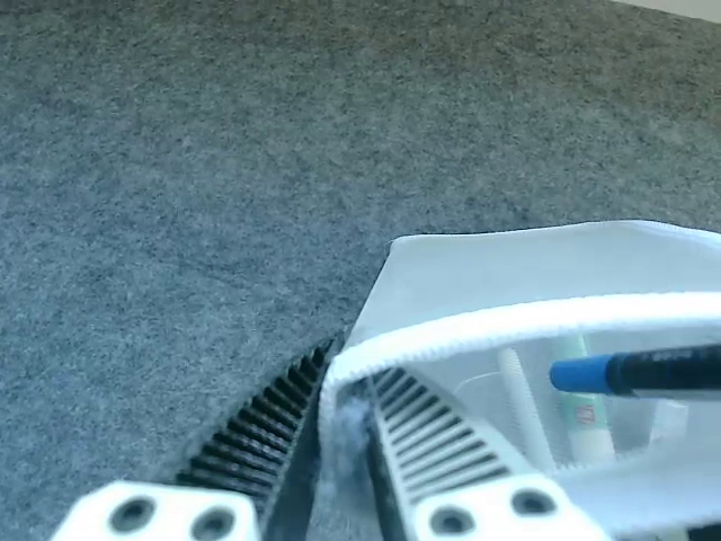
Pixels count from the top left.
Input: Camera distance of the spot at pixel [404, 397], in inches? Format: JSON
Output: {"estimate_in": 4.0}
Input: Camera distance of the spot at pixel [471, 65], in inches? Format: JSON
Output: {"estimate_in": 13.5}
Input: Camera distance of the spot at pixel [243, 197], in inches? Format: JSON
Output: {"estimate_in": 12.0}
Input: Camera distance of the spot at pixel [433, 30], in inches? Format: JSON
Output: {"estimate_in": 13.9}
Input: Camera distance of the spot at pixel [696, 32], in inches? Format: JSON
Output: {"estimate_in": 14.0}
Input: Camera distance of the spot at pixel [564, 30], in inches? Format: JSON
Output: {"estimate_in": 14.0}
